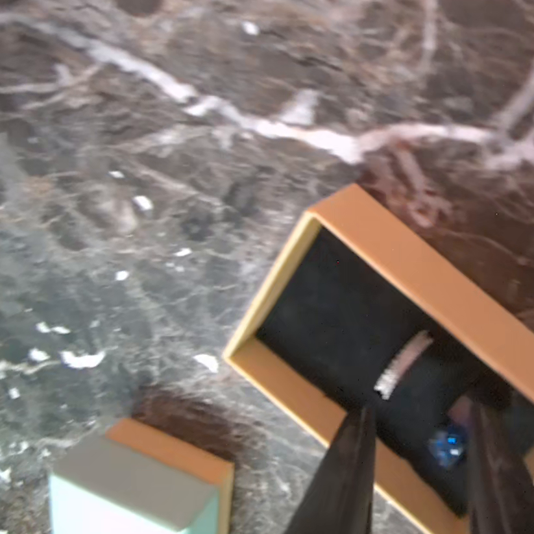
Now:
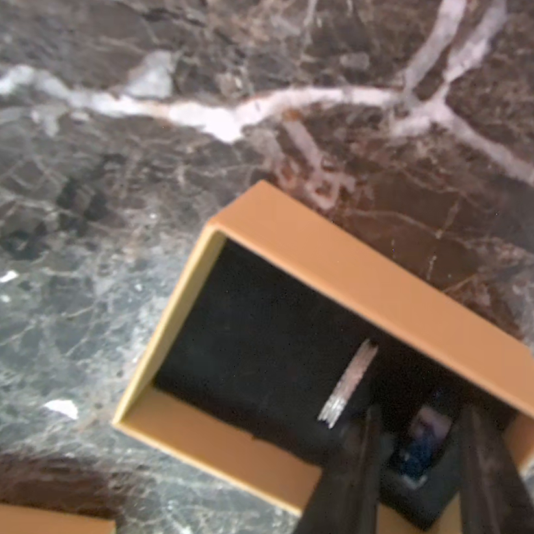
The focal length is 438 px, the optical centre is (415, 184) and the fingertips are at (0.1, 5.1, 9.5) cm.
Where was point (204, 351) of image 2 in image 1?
[295, 315]
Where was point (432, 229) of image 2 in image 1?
[516, 255]
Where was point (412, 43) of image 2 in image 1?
[509, 90]
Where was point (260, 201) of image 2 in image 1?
[349, 198]
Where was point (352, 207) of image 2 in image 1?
[446, 228]
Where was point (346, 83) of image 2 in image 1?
[450, 121]
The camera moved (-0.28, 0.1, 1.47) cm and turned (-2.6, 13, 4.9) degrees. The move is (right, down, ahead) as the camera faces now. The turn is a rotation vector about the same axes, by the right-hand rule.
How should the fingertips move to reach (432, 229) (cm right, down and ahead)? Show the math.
In image 1: (516, 255)
Lens distortion: small
Without the rotation = (516, 255) rotated by (2.6, -13, -4.9) degrees = (419, 229)
Disparity in x = 419 − 432 = -13 px
Pixels from centre = 419 − 415 = 4 px
Depth = (focal length × move right − pixels from centre × move ahead) / disparity = (438 × (-0.28) − 4 × 1.47) / (-13) = (-122.64 − 5.88) / (-13) = -128.52 / (-13) = 9.9 cm
Right of the camera = (x − centre x) × depth / focal length = (432 − 415) × 9.9 / 438 = 0.4 cm
Down from the camera = (y − centre y) × depth / focal length = (229 − 184) × 9.9 / 438 = 1.0 cm
From the fingertips = (right, down, depth) − fingertips = (0.4, 1.0, 9.9) − (0.1, 5.1, 9.5) = (0.3, -4.1, 0.4) cm
Between the fingers? no
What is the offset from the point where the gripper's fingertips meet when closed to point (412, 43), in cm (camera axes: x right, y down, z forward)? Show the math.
In image 1: (509, 90)
Lens distortion: small, but non-square pixels can throw off triangulation
Estimated depth ≈ 9.3 cm
Right of the camera ≈ -0.1 cm
Down from the camera ≈ -2.8 cm
From the fingertips = (right, down, depth) − fingertips = (-0.1, -2.8, 9.3) − (0.1, 5.1, 9.5) = (-0.2, -7.9, -0.2) cm
Between the fingers? no
